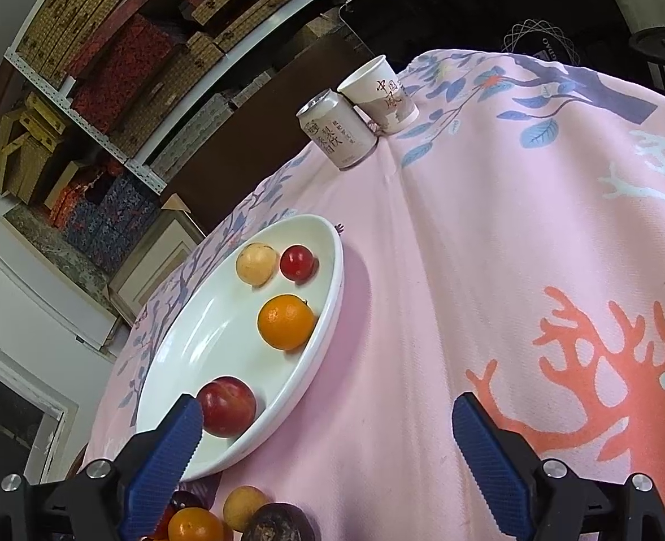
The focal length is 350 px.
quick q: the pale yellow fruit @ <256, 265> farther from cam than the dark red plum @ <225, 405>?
yes

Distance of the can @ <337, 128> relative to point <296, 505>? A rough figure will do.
37cm

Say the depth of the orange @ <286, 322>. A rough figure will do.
21cm

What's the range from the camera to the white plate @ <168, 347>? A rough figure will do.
35cm

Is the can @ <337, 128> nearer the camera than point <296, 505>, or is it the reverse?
point <296, 505>

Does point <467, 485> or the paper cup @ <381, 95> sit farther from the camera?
the paper cup @ <381, 95>

